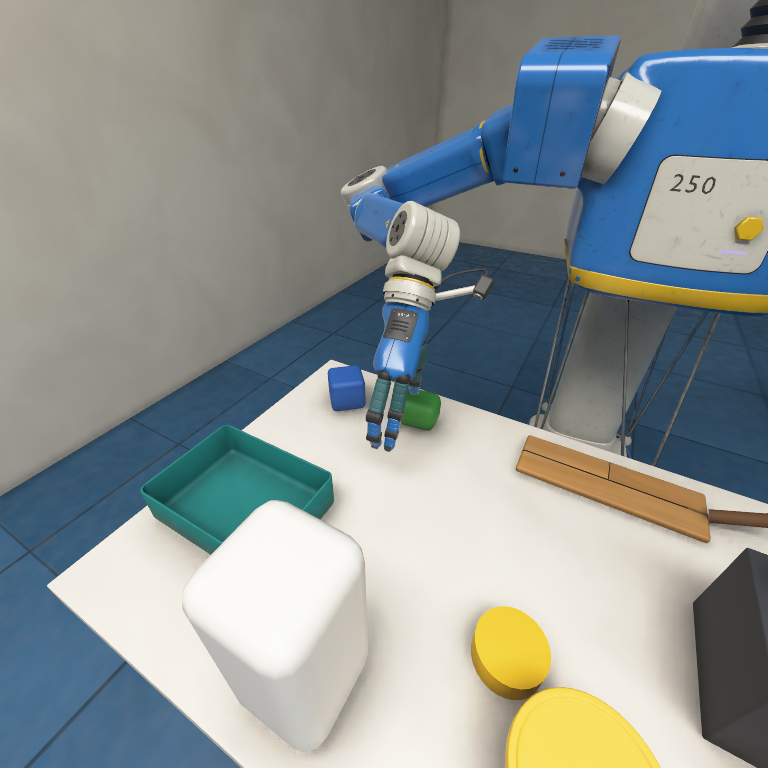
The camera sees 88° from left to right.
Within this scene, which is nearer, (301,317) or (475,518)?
(475,518)

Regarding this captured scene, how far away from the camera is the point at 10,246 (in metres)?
1.130

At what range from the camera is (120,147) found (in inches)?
51.03

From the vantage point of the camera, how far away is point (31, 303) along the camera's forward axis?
1.212 meters

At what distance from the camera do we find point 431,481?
520 mm

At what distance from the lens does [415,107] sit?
9.257ft

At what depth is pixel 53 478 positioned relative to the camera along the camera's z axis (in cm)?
135.2

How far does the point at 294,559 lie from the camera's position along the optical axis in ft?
0.790

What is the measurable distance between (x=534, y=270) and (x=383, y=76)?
165.8cm

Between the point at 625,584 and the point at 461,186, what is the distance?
60.1 centimetres

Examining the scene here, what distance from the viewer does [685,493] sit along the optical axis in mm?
496

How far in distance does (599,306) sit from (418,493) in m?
0.593

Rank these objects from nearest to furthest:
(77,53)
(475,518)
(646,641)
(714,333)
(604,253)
(646,641) → (475,518) → (604,253) → (77,53) → (714,333)

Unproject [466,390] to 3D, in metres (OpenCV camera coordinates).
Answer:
(0.373, 0.029, 1.784)

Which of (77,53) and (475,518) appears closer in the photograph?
(475,518)

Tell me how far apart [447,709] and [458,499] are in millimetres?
215

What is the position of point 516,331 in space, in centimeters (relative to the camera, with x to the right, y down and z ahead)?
(75.2, -29.8, 224.0)

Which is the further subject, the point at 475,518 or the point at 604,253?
the point at 604,253

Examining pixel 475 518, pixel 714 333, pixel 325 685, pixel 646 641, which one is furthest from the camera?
pixel 714 333

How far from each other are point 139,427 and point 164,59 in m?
1.308

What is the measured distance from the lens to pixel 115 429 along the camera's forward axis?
1.553 meters

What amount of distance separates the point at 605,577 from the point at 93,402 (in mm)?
1682

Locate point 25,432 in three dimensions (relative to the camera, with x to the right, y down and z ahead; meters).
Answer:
(-1.180, 0.160, 1.300)
